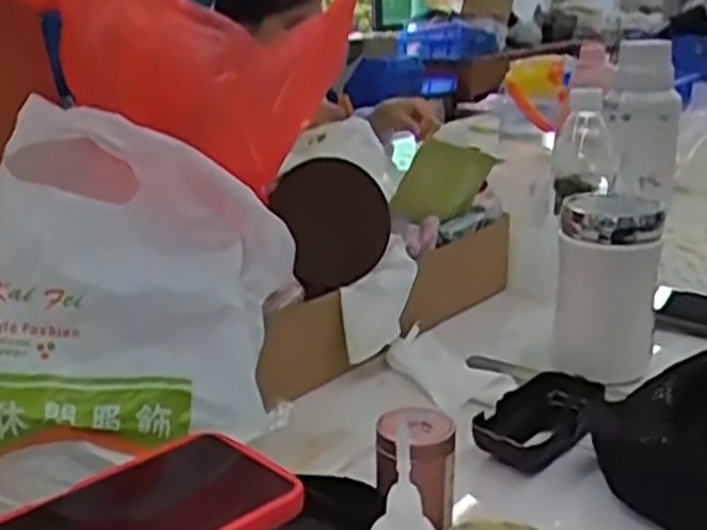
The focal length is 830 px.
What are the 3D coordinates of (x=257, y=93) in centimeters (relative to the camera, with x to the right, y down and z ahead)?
(-6.4, -11.5, 55.4)

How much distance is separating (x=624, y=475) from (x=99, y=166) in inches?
14.55

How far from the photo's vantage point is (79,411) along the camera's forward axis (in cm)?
49.2

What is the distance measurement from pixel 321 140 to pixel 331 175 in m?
0.33

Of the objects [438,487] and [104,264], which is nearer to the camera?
[438,487]

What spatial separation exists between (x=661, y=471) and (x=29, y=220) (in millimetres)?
395

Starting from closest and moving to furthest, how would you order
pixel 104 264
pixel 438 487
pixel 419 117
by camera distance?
1. pixel 438 487
2. pixel 104 264
3. pixel 419 117

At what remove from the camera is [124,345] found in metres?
0.51

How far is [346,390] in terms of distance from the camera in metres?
0.65

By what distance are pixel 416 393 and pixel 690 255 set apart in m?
0.43

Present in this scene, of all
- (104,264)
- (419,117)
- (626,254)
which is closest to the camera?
(104,264)

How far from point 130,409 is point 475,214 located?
0.44 meters

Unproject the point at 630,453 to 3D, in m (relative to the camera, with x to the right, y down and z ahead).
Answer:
(0.160, 0.109, 0.486)

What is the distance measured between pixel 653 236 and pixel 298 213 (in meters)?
0.27

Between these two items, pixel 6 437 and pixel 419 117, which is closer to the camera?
pixel 6 437

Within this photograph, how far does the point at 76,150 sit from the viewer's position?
1.677 feet

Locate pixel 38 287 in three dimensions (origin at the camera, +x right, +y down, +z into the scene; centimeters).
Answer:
(-19.0, 1.4, 49.8)

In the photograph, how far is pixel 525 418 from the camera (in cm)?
60.1

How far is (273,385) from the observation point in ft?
2.07

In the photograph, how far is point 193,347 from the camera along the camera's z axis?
524 millimetres

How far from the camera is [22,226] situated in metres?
0.50

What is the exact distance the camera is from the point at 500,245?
0.86 meters

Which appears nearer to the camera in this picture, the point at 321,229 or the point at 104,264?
the point at 104,264
